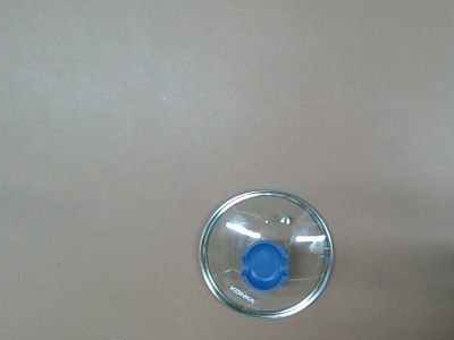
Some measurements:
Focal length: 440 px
Query: Quick check: width of the blue knob, in centimetres? Use a full sentence.
Result: The blue knob has a width of 5.4 centimetres.
